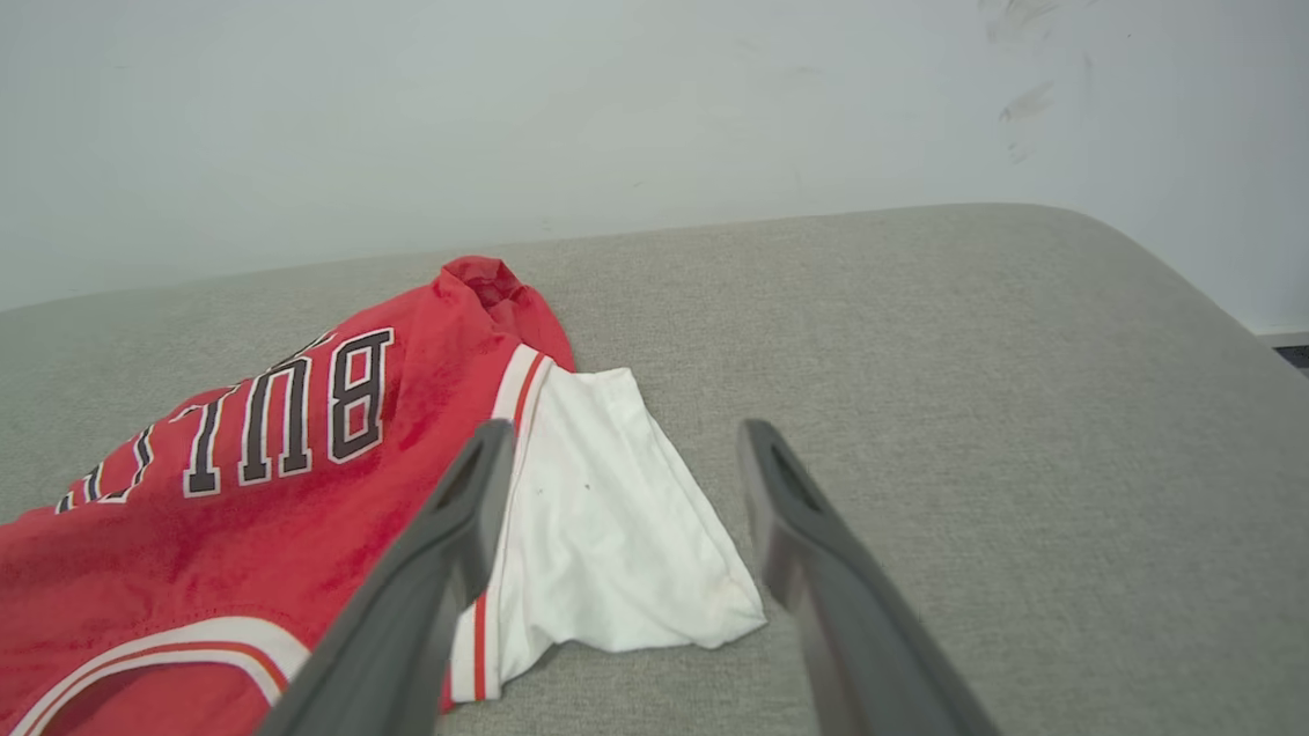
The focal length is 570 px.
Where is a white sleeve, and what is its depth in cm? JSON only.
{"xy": [619, 579], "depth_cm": 21.5}
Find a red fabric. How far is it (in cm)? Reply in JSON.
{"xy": [95, 575], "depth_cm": 22.4}
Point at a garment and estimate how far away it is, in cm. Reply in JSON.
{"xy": [100, 637], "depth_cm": 21.5}
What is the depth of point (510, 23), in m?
0.503
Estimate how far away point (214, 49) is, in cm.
52.1
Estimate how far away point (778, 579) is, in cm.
8.7
